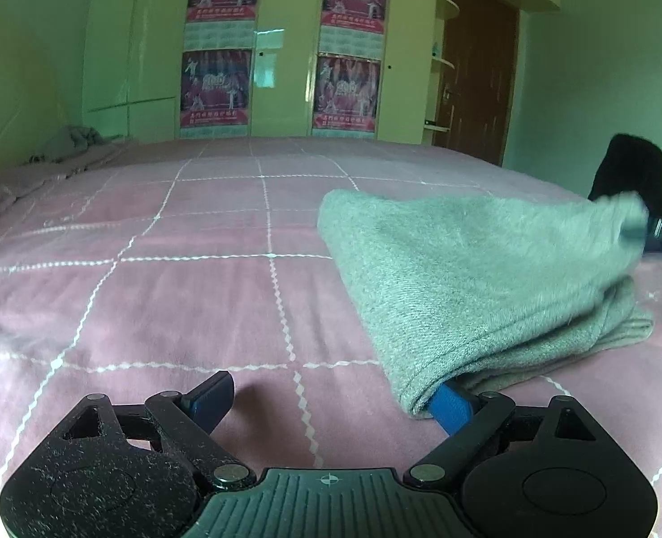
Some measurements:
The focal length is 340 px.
How far is the point at (301, 122) from where the picture was taken (centimetres)? No need to be exact. Reply in plain English.

Around 209 cm.

Where in the image do you see a pink bedspread, and how far from the camera (in centimetres)? Don't guess: give 'can't see it' if it isn't shown.

(173, 291), 24 cm

How far away does the point at (382, 93) sit from the point where this was shot (centimetres)? No need to be exact. Reply in plain English.

Somewhere near 205 cm.

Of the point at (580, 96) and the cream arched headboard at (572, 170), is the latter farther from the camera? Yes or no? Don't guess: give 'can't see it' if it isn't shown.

can't see it

